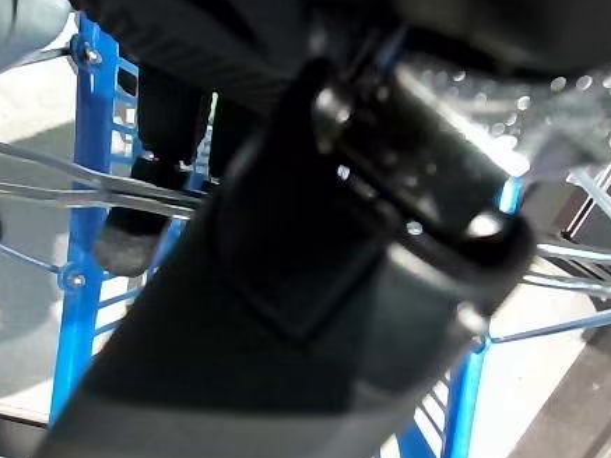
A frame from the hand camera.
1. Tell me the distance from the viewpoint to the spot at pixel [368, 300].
I'd say 5.0 centimetres.
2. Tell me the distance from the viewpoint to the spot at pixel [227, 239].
I'd say 5.3 centimetres.
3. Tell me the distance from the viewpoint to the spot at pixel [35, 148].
I'd say 53.6 centimetres.
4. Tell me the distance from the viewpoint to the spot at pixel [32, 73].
I'd say 51.8 centimetres.
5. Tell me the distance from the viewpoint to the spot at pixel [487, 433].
I'd say 88.1 centimetres.
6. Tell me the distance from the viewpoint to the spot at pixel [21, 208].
I'd say 54.7 centimetres.
